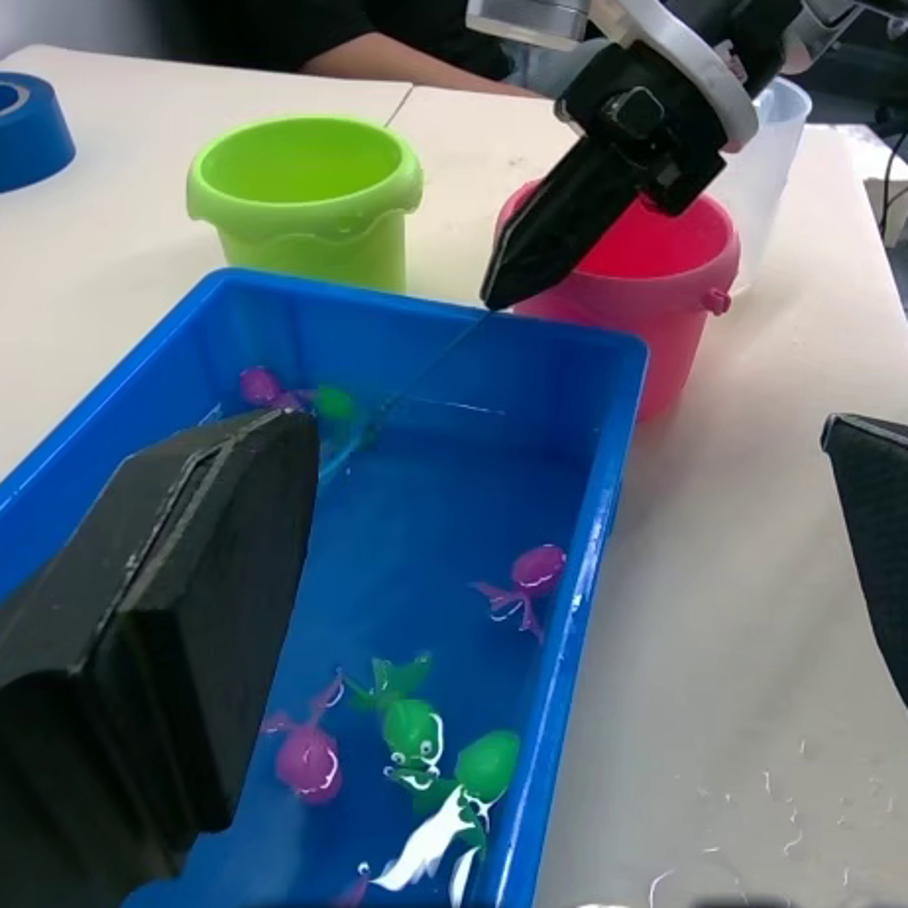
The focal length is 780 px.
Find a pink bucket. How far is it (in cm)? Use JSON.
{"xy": [677, 283], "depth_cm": 32.2}
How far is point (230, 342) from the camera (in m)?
0.34
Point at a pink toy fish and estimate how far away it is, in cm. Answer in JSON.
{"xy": [535, 570], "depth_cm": 30.1}
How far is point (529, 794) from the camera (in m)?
0.19
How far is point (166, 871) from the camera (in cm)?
6.8
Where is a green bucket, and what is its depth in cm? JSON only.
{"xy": [266, 175], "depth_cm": 42.3}
